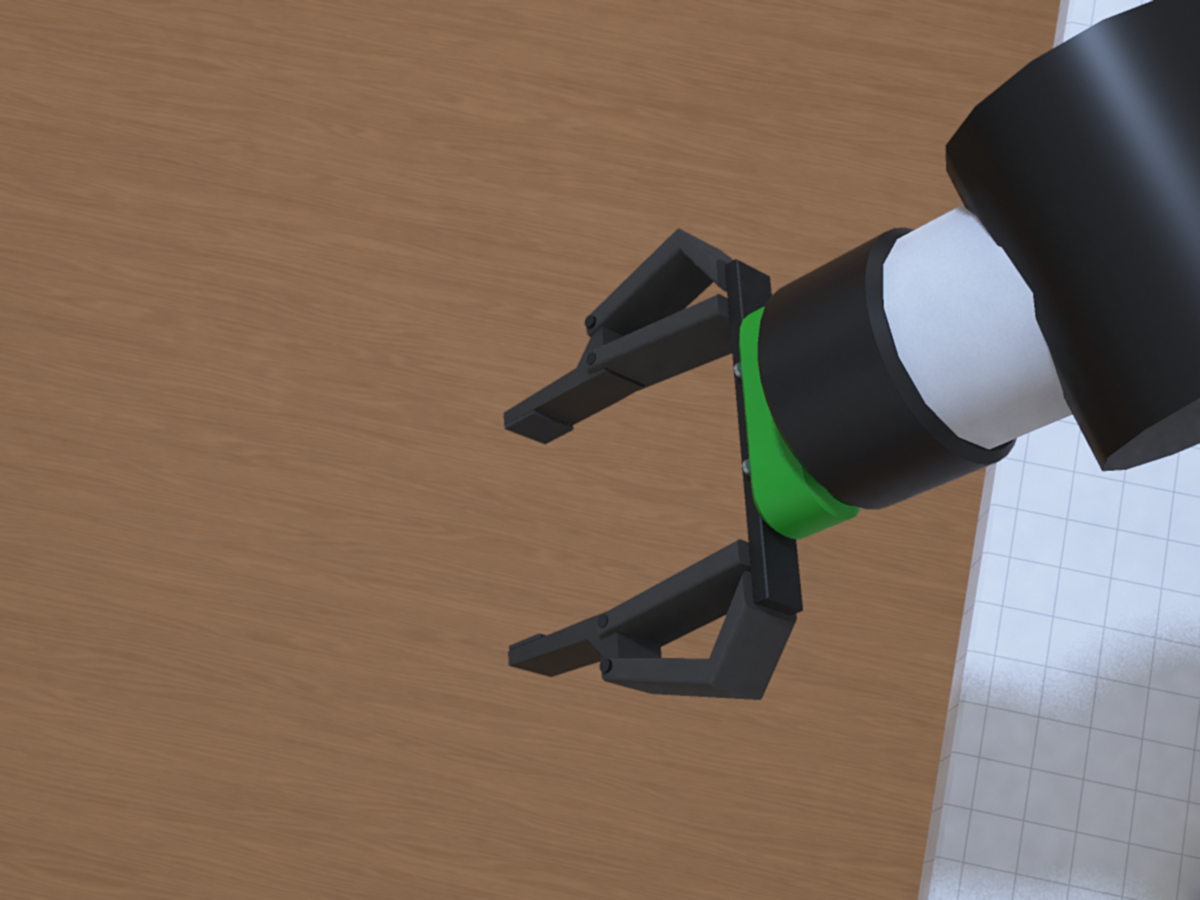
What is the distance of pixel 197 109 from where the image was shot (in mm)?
1647

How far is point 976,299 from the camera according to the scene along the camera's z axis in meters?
0.461

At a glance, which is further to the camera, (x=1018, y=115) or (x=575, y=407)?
(x=575, y=407)

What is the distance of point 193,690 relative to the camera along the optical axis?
1.494 meters

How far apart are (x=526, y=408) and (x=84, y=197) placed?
3.662ft

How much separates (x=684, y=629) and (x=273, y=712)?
0.989m

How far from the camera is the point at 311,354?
1578mm

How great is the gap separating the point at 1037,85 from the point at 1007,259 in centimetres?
4.6

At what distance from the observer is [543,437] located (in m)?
0.640

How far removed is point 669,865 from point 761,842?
0.079m

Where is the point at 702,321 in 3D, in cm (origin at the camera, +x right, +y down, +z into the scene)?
(3.3, -4.2, 56.7)

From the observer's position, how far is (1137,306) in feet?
1.384

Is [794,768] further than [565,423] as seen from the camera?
Yes

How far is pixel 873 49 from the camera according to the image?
166.0 centimetres

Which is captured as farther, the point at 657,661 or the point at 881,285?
the point at 657,661

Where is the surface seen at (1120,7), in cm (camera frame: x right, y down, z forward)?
(24.8, -21.1, 83.0)

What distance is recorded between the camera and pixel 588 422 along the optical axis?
1.559 m

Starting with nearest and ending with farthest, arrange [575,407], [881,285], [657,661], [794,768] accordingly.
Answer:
1. [881,285]
2. [657,661]
3. [575,407]
4. [794,768]

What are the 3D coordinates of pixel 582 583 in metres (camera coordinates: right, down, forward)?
(-0.015, 0.116, 1.518)

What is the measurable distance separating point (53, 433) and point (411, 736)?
426 millimetres

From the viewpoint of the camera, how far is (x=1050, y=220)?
43.6 centimetres

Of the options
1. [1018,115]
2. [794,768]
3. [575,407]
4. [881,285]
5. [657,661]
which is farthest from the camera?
[794,768]

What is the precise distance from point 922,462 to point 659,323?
12.4cm
